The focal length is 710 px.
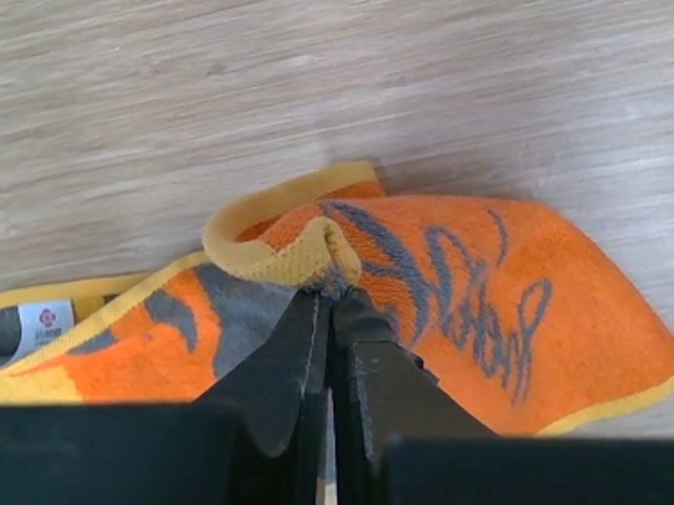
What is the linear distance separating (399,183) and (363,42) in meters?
0.07

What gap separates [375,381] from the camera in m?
0.10

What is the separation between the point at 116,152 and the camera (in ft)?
1.13

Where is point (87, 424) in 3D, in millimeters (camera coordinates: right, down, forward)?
(-12, 8, 35)

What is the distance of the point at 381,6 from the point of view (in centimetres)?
31.2

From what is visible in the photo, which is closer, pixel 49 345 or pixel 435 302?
pixel 435 302

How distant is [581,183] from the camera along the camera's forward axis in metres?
0.31

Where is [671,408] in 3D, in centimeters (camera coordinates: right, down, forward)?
(15.3, 7.1, 32.3)

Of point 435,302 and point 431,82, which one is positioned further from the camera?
point 431,82

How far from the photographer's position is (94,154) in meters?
0.35

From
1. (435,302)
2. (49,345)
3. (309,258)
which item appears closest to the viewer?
(309,258)

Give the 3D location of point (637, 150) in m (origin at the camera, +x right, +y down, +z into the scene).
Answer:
(0.132, -0.045, 0.306)

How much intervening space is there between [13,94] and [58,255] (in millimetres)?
83

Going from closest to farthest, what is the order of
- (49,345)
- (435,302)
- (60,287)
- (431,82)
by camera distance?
(435,302) < (431,82) < (49,345) < (60,287)

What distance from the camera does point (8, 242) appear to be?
36.2 cm

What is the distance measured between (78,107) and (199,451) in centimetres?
33.9

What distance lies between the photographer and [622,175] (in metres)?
0.31

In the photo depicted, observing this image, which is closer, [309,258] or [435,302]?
[309,258]

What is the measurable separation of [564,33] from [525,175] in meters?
0.06

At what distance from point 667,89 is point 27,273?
1.046 feet

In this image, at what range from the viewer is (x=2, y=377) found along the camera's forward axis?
1.145ft

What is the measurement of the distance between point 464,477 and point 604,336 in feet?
0.97

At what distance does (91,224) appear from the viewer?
35.3 cm
